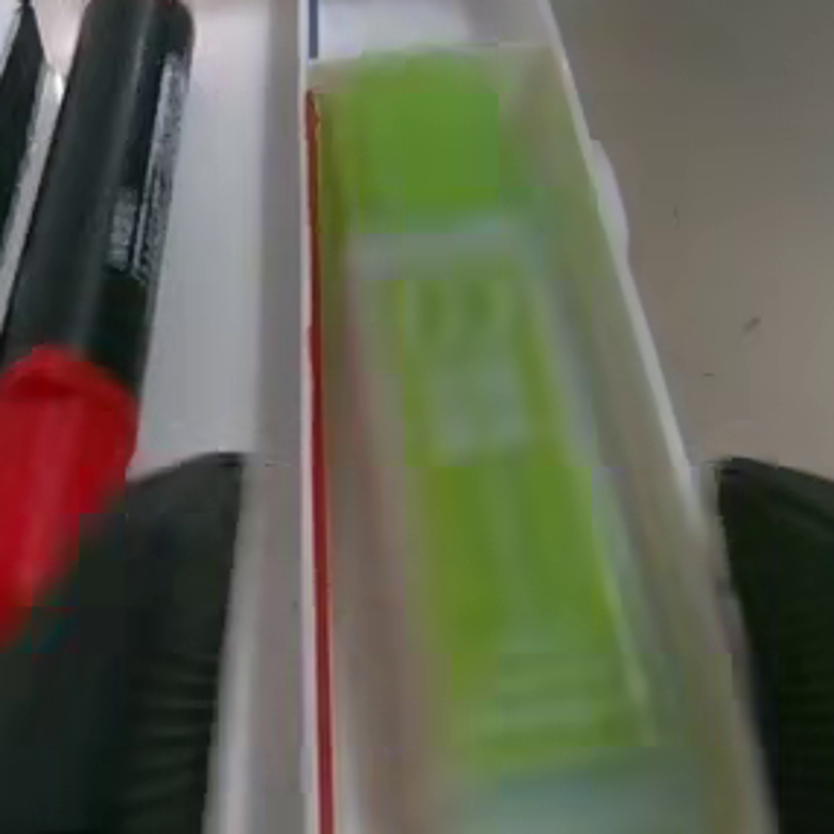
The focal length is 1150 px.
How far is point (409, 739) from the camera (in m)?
0.113
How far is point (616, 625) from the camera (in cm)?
10.9
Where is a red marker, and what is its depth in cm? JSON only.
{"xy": [59, 421], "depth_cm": 12.9}
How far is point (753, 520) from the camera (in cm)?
10.0
